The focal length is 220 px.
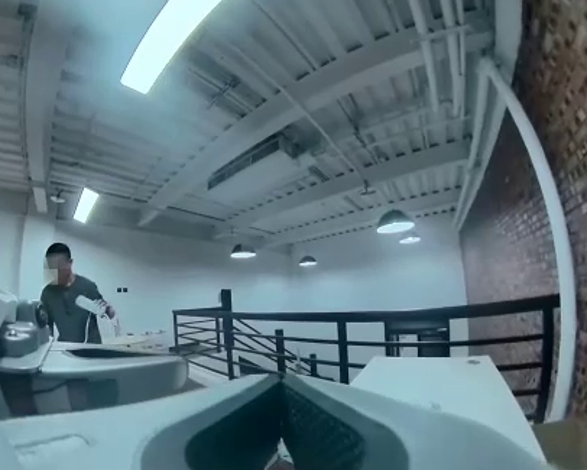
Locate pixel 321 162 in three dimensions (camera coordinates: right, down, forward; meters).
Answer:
(0.426, -1.094, 3.272)

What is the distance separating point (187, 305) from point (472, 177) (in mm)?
5866

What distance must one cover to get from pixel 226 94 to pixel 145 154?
4.620 feet

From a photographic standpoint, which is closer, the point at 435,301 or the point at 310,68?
the point at 310,68

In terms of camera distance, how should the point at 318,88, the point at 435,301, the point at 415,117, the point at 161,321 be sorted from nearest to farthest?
the point at 318,88
the point at 415,117
the point at 161,321
the point at 435,301

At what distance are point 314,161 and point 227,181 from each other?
1166 millimetres

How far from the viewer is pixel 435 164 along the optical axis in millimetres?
2800

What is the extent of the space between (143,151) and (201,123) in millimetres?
918

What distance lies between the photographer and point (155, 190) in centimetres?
332.5

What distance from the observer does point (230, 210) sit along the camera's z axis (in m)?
4.618

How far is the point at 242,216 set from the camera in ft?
15.617

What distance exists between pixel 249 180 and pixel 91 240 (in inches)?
127.22

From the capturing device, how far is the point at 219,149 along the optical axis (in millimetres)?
2366

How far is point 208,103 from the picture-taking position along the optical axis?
1.953m

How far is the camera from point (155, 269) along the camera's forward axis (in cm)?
406.5

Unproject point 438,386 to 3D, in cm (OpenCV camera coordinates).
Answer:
(55.1, 54.2, 61.3)

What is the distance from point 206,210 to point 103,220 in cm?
206.9

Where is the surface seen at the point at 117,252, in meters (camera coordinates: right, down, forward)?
(-3.395, 0.249, 3.523)

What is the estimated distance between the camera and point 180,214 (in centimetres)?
442.7

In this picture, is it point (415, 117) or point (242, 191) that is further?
point (242, 191)

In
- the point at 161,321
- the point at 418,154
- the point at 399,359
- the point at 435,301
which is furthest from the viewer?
the point at 435,301

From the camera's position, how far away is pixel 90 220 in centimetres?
317.2

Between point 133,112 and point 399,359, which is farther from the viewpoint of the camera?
point 133,112
